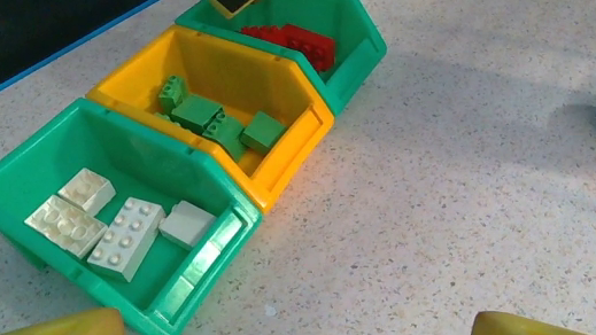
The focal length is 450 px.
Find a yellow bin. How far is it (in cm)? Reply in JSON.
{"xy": [252, 80], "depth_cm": 41.5}
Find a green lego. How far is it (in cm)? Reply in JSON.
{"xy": [264, 131], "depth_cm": 40.9}
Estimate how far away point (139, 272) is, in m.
0.354
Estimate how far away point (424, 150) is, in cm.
42.0
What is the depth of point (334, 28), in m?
0.474
